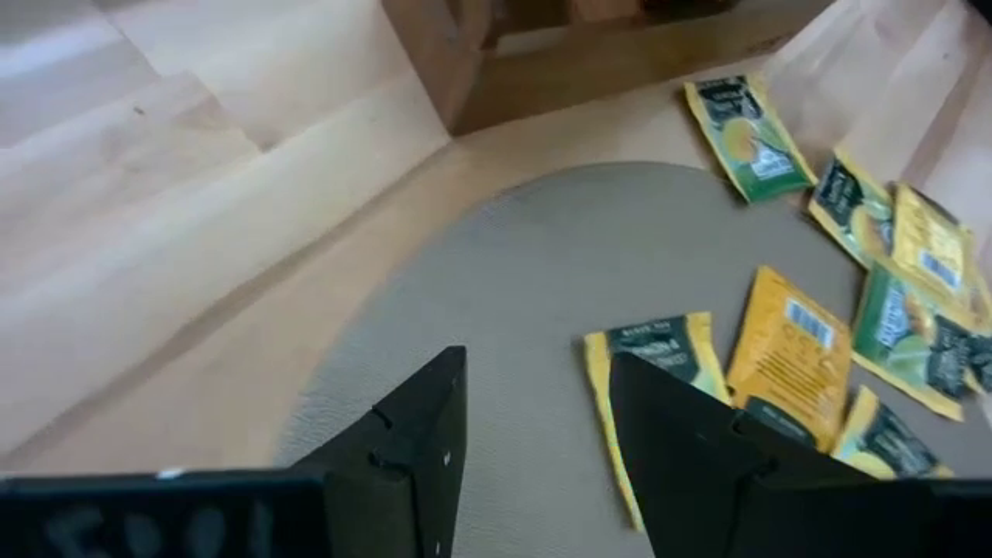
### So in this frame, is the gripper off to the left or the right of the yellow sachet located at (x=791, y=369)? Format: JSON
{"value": "left"}

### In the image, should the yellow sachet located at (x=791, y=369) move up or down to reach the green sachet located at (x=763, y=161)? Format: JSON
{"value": "up"}

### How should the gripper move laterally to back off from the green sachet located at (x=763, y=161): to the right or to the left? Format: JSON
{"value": "left"}

